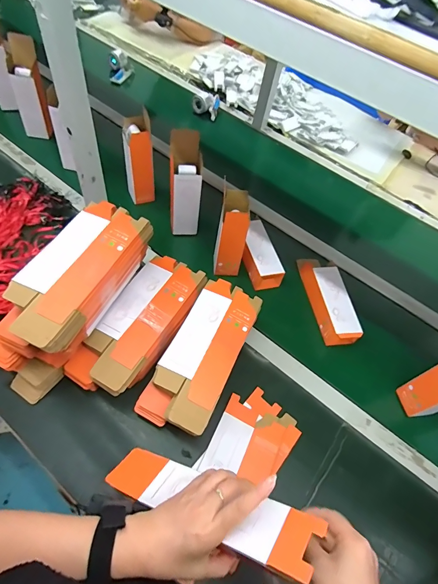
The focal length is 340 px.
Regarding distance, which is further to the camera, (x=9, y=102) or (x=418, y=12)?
(x=9, y=102)

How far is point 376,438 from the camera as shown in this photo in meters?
0.64

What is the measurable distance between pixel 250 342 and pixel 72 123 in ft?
1.86

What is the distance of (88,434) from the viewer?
1.913 feet

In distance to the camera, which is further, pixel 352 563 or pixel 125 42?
pixel 125 42

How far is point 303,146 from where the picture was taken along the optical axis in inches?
47.40

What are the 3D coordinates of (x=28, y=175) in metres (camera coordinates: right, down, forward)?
(-0.522, -0.319, 0.920)

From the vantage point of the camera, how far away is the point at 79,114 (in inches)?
25.31

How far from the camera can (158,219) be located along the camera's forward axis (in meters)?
1.09

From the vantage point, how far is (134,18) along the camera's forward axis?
5.026ft

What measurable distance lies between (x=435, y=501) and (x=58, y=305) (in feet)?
2.31

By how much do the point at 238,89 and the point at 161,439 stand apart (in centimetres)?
129.8

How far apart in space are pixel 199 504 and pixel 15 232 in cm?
73.4

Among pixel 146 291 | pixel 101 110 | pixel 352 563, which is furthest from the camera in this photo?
pixel 101 110

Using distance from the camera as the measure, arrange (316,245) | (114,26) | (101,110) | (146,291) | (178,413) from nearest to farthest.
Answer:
(178,413)
(146,291)
(316,245)
(101,110)
(114,26)

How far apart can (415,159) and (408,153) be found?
0.108 feet

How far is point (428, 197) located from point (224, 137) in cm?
74.4

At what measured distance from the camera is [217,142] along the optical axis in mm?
1301

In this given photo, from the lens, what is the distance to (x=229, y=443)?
59.3 centimetres

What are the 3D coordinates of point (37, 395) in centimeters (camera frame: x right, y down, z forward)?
(-31.5, 18.1, 58.3)

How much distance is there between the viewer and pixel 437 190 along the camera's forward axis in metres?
1.15

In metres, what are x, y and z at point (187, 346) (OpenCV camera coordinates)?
(-0.055, 0.096, 0.593)

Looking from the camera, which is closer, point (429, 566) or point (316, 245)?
point (429, 566)
